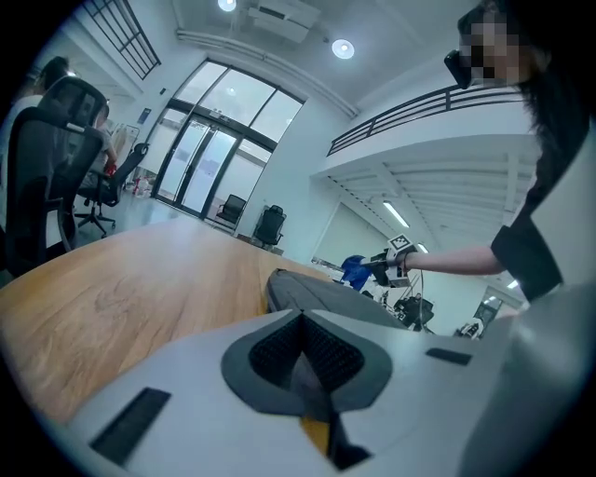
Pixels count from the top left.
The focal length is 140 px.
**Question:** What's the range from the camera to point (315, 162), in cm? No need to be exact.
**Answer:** About 368cm.

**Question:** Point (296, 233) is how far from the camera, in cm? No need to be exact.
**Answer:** Somewhere near 399cm.

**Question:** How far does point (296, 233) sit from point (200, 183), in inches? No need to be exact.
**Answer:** Best guess: 116in.

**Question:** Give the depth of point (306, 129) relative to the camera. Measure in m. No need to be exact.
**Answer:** Around 3.39m.

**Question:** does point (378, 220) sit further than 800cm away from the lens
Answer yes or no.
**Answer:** No.

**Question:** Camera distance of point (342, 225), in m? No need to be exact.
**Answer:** 4.49m, roughly.

